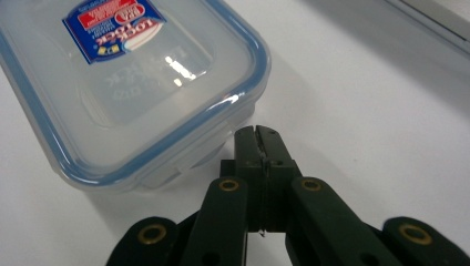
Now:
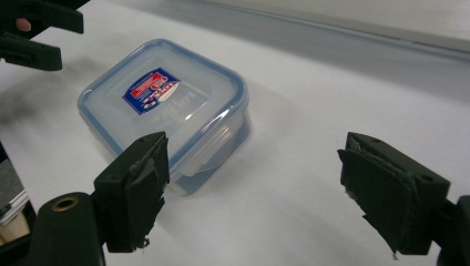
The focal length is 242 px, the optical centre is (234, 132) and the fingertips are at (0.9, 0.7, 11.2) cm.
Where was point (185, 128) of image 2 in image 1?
[162, 109]
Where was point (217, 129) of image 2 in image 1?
[215, 124]
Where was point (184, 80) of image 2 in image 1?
[173, 22]
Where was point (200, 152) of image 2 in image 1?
[180, 156]
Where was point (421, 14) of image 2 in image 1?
out of view
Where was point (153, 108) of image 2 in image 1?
[113, 57]
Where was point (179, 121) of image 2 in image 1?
[154, 94]
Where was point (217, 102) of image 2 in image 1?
[222, 78]
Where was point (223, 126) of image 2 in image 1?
[224, 121]
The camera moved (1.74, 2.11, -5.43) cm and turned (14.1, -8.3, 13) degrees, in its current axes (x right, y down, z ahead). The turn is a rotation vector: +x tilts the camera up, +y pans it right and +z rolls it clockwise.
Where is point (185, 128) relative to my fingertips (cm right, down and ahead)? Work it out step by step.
In image 1: (162, 109)
Lens distortion: small
Without the rotation = (162, 109) rotated by (-14.1, 8.3, -13) degrees = (201, 181)
Parallax in y = 181 - 128 = 53 px
Pixels from centre = 181 - 132 = 49 px
Depth = (focal length * move down - pixels from centre * move ahead) / parallax = (242 * 2.11 - 49 * (-5.43)) / 53 = (510.62 - (-266.07)) / 53 = 776.69 / 53 = 14.7 cm
Right of the camera = (x - centre x) * depth / focal length = (185 - 234) * 14.7 / 242 = -3.0 cm
Down from the camera = (y - centre y) * depth / focal length = (128 - 132) * 14.7 / 242 = -0.2 cm
Offset = (right, down, depth) - fingertips = (-3.0, -0.2, 14.7) - (0.9, 0.7, 11.2) = (-3.9, -0.9, 3.5) cm
Between the fingers? no
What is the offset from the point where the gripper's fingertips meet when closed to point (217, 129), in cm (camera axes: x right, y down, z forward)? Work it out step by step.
In image 1: (215, 124)
Lens distortion: small
Without the rotation = (215, 124) rotated by (-14.1, 8.3, -13) degrees = (256, 185)
Parallax in y = 185 - 129 = 56 px
Pixels from centre = 185 - 132 = 53 px
Depth = (focal length * move down - pixels from centre * move ahead) / parallax = (242 * 2.11 - 53 * (-5.43)) / 56 = (510.62 - (-287.79)) / 56 = 798.41 / 56 = 14.3 cm
Right of the camera = (x - centre x) * depth / focal length = (217 - 234) * 14.3 / 242 = -1.0 cm
Down from the camera = (y - centre y) * depth / focal length = (129 - 132) * 14.3 / 242 = -0.2 cm
Offset = (right, down, depth) - fingertips = (-1.0, -0.2, 14.3) - (0.9, 0.7, 11.2) = (-1.9, -0.9, 3.1) cm
Between the fingers? no
